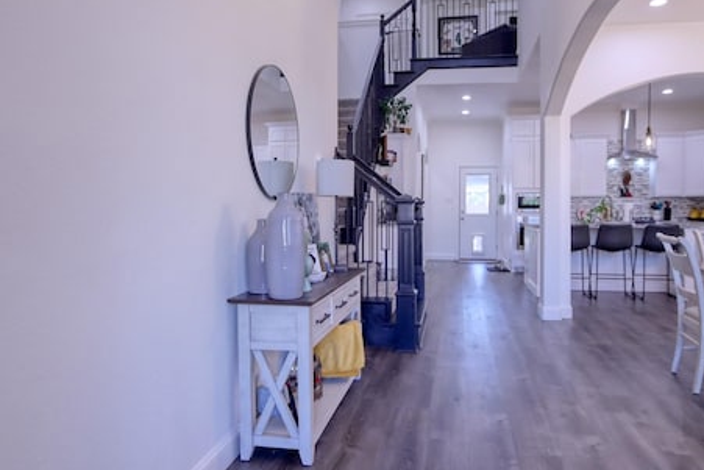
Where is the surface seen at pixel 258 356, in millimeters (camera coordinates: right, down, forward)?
(-439, 579, 2224)

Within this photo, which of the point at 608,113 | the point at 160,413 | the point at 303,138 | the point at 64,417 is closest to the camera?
the point at 64,417

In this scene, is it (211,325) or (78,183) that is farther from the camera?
(211,325)

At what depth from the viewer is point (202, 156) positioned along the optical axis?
197cm

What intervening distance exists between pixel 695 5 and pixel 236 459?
17.0 ft

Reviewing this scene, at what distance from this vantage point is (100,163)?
4.70 feet

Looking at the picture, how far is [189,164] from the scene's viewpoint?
188cm

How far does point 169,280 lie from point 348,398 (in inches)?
63.0

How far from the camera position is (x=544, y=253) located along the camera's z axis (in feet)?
15.6

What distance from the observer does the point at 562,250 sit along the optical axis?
4.78 metres

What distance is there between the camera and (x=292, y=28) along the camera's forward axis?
2.96 meters

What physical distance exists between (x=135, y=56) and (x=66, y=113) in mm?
366

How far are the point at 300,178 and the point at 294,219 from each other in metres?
1.11

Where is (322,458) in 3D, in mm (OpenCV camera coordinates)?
(-135, 1083, 2255)

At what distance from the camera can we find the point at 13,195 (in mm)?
1184

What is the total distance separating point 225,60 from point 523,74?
16.7 ft

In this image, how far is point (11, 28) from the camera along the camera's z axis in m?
1.16

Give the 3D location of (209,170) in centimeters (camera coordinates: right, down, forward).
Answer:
(-62, -29, 204)

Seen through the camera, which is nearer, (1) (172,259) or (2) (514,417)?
(1) (172,259)

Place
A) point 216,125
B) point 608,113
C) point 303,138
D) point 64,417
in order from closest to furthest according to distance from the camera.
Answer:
point 64,417 < point 216,125 < point 303,138 < point 608,113

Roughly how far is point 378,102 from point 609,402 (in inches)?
191

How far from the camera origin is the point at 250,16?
7.81ft

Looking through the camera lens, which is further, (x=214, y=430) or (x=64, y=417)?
(x=214, y=430)
